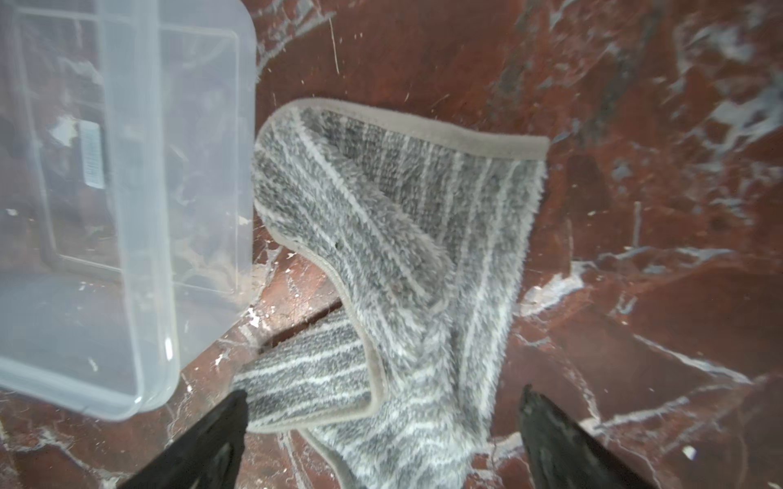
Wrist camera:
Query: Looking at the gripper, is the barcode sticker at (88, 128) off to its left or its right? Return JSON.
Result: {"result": "left"}
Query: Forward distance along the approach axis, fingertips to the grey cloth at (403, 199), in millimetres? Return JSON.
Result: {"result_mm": 66}
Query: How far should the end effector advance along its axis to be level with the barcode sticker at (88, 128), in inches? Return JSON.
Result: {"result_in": 4}
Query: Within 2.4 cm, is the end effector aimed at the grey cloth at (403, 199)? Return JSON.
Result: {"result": false}
